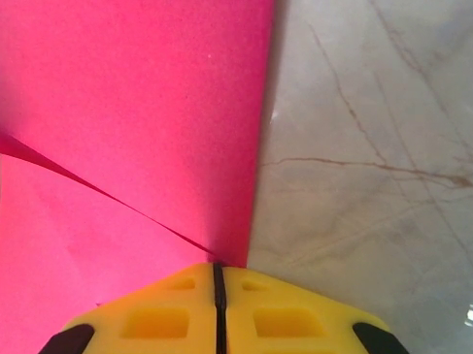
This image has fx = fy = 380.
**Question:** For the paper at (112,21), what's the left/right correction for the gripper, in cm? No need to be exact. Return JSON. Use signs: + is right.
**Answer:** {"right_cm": -2}

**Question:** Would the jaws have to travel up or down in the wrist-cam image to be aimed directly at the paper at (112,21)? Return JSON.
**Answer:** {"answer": "up"}

